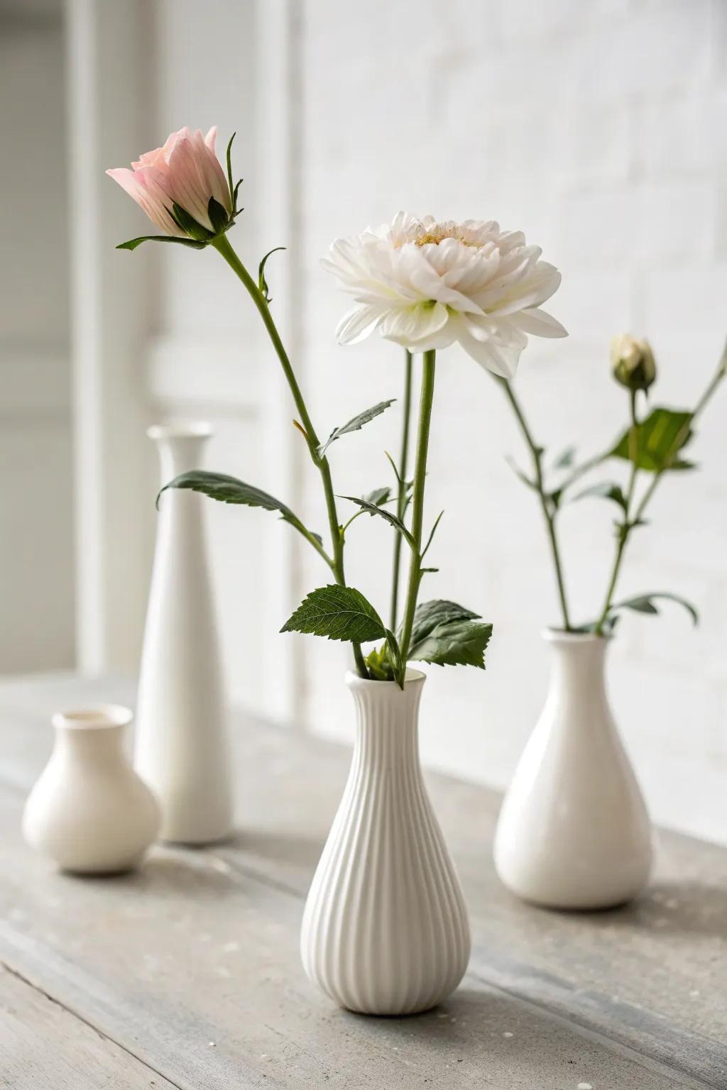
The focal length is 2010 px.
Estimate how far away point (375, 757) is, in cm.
86.3
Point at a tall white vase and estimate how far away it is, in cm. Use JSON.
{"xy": [183, 662], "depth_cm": 107.5}
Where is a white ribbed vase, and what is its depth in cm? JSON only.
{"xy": [386, 873], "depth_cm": 85.4}
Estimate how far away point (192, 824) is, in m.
1.085
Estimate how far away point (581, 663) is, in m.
0.993
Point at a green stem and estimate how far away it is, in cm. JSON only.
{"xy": [302, 414], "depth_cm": 80.8}
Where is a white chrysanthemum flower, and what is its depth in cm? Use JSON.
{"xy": [447, 288], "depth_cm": 76.2}
